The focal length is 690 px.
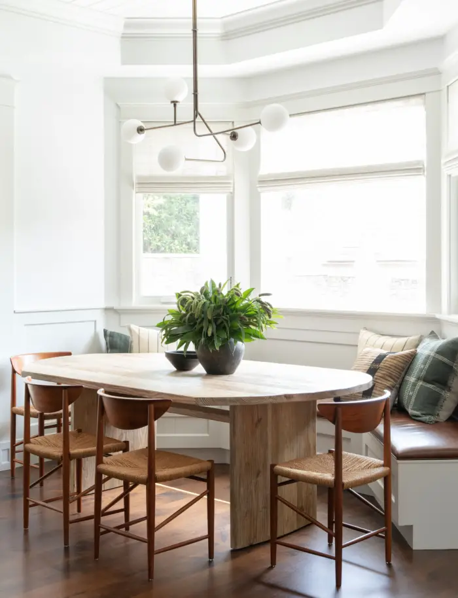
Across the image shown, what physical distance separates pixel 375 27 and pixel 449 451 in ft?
8.46

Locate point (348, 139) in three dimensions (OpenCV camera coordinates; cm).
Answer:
(84, -112, 485)

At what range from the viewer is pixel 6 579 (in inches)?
115

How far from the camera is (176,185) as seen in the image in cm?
520

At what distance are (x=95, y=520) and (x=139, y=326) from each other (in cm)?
223

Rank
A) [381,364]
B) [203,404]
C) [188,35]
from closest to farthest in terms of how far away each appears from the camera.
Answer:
[203,404] → [381,364] → [188,35]

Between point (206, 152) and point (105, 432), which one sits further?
point (206, 152)

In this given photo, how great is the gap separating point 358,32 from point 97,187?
2.19m

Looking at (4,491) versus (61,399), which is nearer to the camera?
(61,399)

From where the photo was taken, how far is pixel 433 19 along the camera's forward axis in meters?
4.01

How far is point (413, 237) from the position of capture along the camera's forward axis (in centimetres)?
464

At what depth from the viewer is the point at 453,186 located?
434 centimetres

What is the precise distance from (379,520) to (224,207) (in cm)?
262

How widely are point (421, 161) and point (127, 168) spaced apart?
2159 millimetres

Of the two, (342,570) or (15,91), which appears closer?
(342,570)

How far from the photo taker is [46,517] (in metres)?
3.73

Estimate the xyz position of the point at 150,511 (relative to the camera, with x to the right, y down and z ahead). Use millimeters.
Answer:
(-327, 892, 2887)

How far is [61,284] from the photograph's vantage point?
5020mm

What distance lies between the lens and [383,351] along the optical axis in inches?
168

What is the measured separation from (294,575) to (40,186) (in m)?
3.20

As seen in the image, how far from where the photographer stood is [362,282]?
4.85m

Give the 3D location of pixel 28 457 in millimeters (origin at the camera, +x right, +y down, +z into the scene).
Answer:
(-1013, 802, 3484)

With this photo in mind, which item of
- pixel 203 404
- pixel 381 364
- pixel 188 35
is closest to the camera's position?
pixel 203 404
